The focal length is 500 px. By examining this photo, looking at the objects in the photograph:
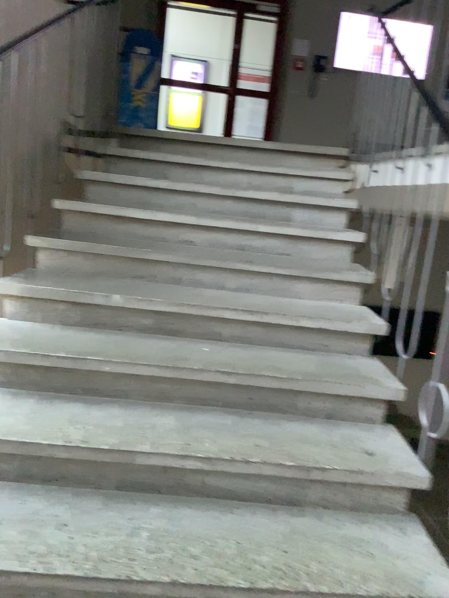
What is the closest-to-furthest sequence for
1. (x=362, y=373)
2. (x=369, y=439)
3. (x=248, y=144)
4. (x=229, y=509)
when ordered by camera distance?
(x=229, y=509) < (x=369, y=439) < (x=362, y=373) < (x=248, y=144)

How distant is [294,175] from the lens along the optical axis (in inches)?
122

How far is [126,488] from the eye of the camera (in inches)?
60.2

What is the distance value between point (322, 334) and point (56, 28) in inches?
112

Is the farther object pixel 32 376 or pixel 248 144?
pixel 248 144

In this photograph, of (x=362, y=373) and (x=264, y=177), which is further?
(x=264, y=177)

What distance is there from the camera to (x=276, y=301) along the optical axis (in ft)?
6.92

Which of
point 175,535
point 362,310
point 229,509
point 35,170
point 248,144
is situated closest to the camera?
point 175,535

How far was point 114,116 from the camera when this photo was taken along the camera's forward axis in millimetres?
4750

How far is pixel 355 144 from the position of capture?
3.43 metres

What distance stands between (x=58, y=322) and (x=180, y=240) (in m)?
0.77

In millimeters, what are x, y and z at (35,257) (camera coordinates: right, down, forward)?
(-899, -169, 2369)

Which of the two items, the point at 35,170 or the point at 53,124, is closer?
the point at 35,170

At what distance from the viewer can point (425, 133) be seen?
275 cm

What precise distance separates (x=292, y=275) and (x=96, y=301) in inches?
35.8

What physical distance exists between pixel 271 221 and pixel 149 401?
1.29 meters

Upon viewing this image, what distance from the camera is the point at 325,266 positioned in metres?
2.38

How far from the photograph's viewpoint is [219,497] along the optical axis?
1.54 metres

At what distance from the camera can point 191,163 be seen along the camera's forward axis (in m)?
3.14

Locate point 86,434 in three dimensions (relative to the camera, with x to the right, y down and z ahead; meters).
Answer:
(-0.42, 0.44, 1.53)

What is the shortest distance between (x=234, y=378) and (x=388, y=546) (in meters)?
0.70

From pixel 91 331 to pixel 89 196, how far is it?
1132 millimetres

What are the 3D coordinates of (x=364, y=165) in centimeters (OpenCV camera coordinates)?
(71, -64, 250)
